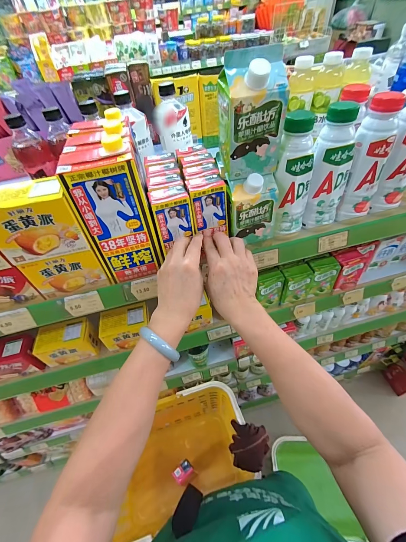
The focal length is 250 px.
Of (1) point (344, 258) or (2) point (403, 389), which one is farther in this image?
(2) point (403, 389)

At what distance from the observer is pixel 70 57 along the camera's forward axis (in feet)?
5.303

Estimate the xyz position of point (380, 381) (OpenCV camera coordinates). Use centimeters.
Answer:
(95.7, 59.5, 135.5)

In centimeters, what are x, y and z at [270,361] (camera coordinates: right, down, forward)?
(9.1, 12.1, 33.9)

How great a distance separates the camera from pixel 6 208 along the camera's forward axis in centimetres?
30.1

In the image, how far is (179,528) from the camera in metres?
0.352

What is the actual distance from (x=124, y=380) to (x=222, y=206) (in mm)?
277

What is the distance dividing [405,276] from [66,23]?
2.464 meters

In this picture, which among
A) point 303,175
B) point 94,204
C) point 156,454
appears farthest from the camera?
point 156,454

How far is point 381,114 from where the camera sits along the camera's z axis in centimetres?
35.7

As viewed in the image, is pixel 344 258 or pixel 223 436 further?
pixel 223 436

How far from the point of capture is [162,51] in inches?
63.75

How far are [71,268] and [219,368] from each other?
595 mm

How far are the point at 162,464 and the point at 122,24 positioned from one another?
8.211 feet

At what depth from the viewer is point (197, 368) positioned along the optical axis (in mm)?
790

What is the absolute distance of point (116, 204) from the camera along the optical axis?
33.7 cm

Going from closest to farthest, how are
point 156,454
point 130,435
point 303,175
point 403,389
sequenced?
point 130,435
point 303,175
point 156,454
point 403,389

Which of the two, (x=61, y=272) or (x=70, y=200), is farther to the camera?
(x=61, y=272)

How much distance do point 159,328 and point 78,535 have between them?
0.668ft

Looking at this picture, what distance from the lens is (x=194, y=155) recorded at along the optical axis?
1.437ft

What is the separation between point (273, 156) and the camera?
0.358 meters

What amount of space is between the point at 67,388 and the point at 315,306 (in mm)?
738

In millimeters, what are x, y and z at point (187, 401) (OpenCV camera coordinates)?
(-51, 423, 814)
